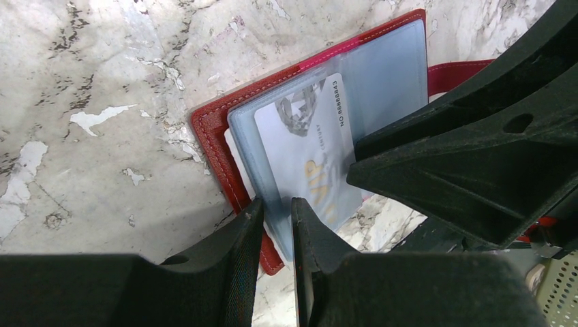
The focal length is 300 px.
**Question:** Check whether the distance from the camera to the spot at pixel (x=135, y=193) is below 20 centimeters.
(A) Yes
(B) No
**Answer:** (A) Yes

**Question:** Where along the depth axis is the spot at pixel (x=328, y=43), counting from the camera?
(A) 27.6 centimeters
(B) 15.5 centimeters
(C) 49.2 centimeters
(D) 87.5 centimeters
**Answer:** (B) 15.5 centimeters

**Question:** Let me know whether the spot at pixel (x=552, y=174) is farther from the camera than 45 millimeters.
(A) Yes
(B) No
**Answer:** (A) Yes

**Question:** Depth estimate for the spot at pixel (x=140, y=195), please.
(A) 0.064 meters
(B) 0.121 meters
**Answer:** (B) 0.121 meters

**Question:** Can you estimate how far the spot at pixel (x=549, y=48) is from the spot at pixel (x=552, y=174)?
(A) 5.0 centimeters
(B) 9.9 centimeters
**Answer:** (A) 5.0 centimeters

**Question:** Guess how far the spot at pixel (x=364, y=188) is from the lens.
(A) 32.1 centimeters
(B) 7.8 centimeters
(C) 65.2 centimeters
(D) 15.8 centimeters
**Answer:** (D) 15.8 centimeters

